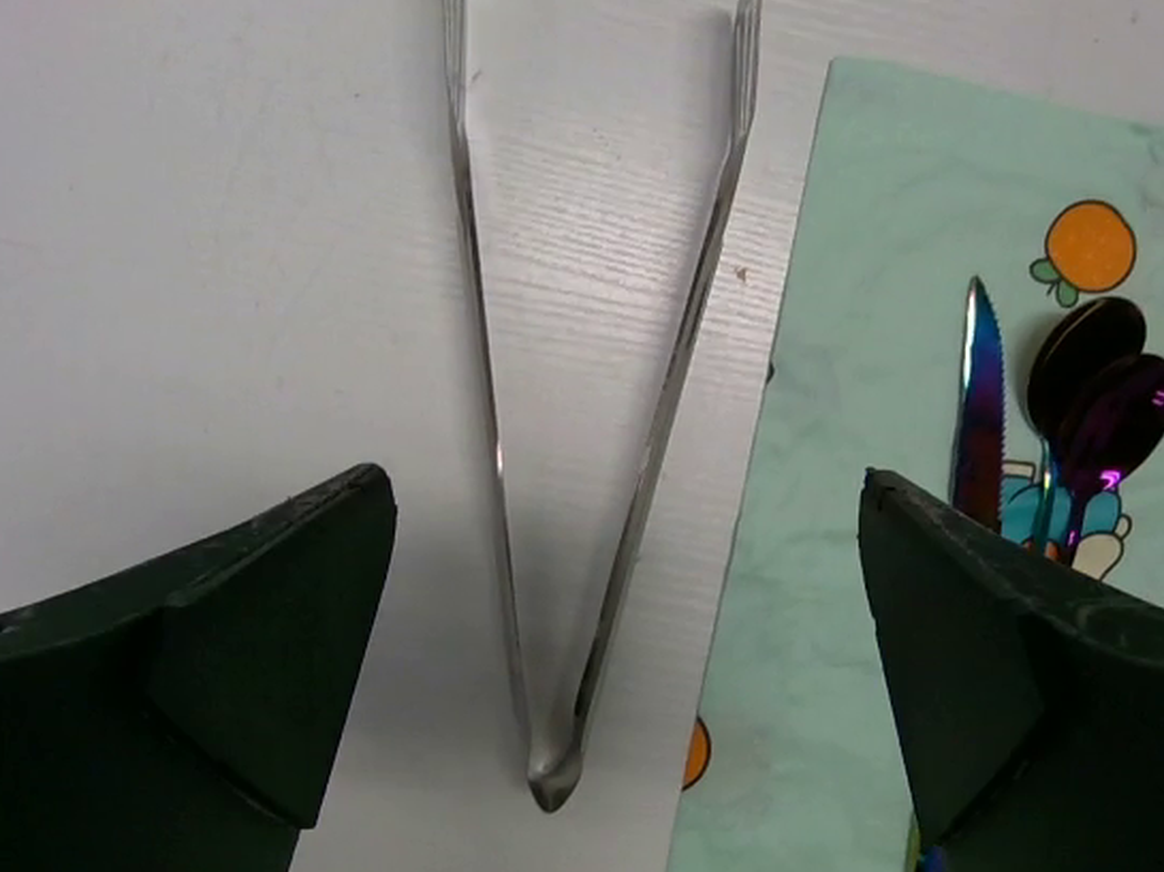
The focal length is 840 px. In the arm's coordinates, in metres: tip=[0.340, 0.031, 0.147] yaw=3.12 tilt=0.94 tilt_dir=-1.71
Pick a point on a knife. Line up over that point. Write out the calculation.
Knife: pixel (979, 405)
Going straight down, the gripper lands at: (572, 460)
Offset right in the picture ≈ 0.145 m
Offset up in the picture ≈ 0.020 m
Picture right, in the arm's axes = (cos(yaw), sin(yaw)) = (cos(3.12), sin(3.12)) = (-1.000, 0.022)
Picture up, in the arm's axes = (-sin(yaw), cos(yaw)) = (-0.022, -1.000)
Move = offset right × picture right + offset up × picture up = 0.145 × (-1.000, 0.022) + 0.020 × (-0.022, -1.000) = (-0.145, -0.017) m
Target = tip + move = (0.340, 0.031) + (-0.145, -0.017) = (0.195, 0.014) m
Length of the move = √((-0.145)² + (-0.017)²) = 0.146 m
Lined up before the move (within 0.02 m)? 0.146 ≥ 0.02, so no
